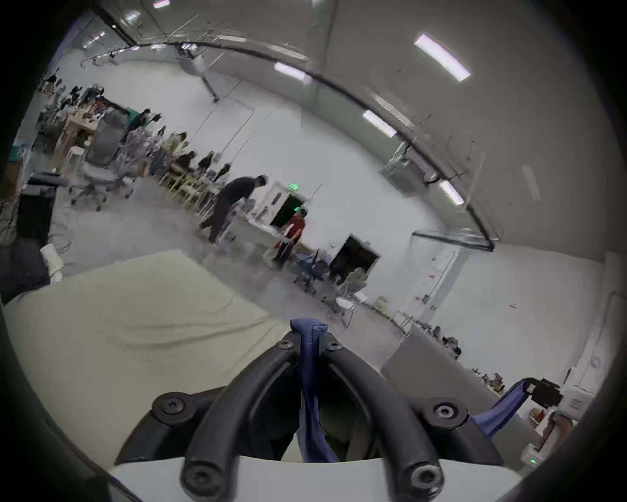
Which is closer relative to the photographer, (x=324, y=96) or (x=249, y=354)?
(x=249, y=354)

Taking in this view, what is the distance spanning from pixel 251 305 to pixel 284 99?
26.560 ft

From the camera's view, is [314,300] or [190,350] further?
[314,300]

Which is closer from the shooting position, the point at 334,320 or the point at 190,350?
the point at 190,350

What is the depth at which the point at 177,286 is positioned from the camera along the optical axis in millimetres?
846

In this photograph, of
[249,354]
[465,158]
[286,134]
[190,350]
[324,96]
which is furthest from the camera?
[286,134]

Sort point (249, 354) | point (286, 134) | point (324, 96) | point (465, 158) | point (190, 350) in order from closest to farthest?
point (190, 350) → point (249, 354) → point (465, 158) → point (324, 96) → point (286, 134)

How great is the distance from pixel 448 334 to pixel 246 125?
437.82 inches

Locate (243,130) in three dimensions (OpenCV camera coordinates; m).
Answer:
(-2.766, -4.798, 5.989)

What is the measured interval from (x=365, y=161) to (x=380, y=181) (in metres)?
0.995

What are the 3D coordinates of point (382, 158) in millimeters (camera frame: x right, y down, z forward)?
(2732, -3703, 6475)

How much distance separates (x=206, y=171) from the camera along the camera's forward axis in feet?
18.043

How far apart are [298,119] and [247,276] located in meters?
6.425

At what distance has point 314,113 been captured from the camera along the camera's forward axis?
6102mm

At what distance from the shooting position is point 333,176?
6644 millimetres

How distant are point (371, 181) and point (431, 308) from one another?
18.790ft

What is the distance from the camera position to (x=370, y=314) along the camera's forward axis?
255.30 inches

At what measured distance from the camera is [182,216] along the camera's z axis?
330.1 cm

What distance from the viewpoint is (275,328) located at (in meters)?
1.160

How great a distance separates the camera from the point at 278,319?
1.298 metres

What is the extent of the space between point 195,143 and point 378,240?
861.1 centimetres

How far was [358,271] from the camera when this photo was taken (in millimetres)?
4021

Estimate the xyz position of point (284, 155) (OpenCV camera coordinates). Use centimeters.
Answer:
(-108.1, -364.6, 634.9)
